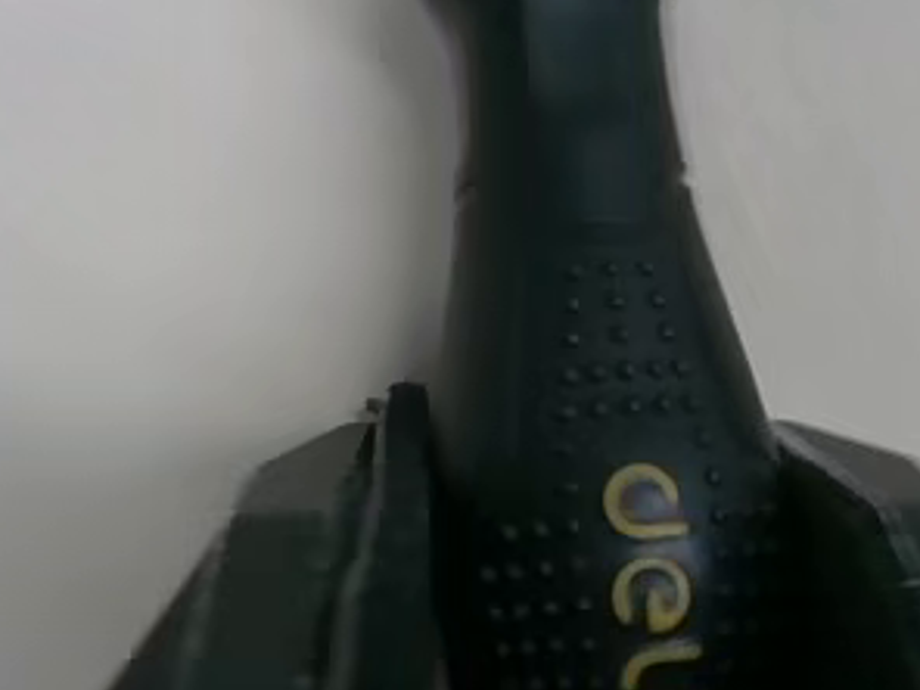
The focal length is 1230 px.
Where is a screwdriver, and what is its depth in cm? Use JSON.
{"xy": [613, 613], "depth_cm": 7.8}
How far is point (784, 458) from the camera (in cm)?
8.6
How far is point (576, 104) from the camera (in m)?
0.089
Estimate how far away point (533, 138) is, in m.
0.088
